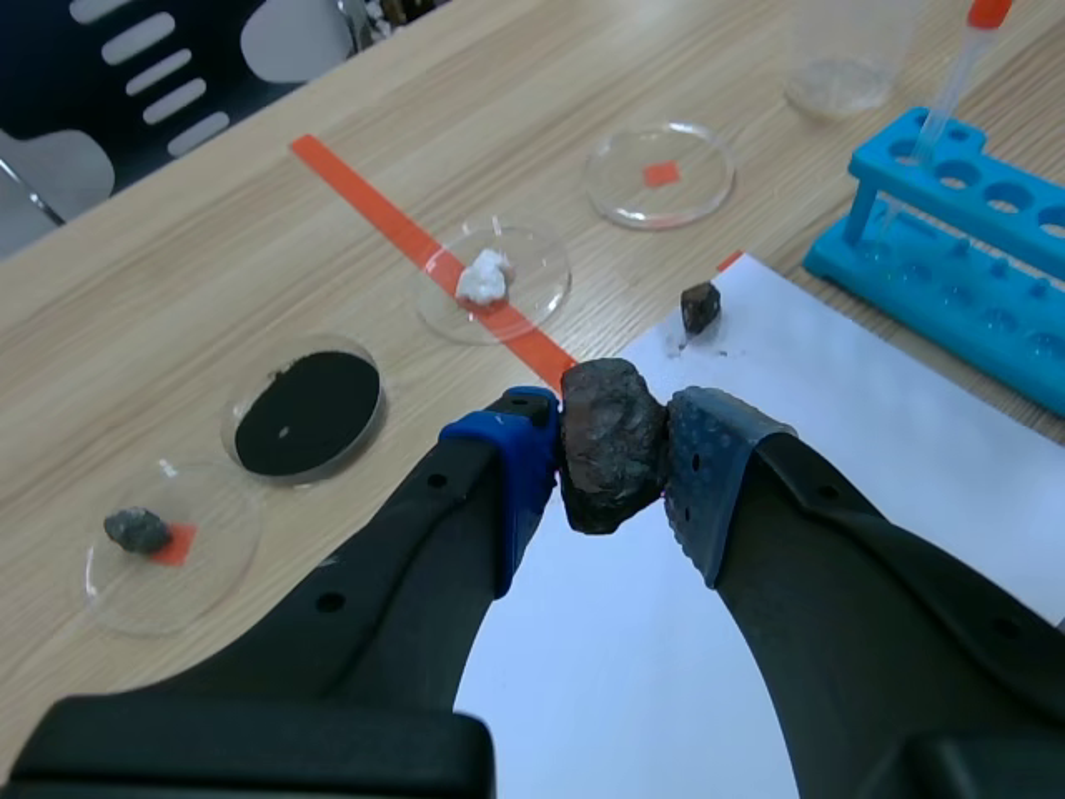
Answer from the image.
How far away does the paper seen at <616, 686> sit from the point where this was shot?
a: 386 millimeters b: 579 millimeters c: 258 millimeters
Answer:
c
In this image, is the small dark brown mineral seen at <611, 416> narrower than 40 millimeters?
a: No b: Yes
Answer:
b
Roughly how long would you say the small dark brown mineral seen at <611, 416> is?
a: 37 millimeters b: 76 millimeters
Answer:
a
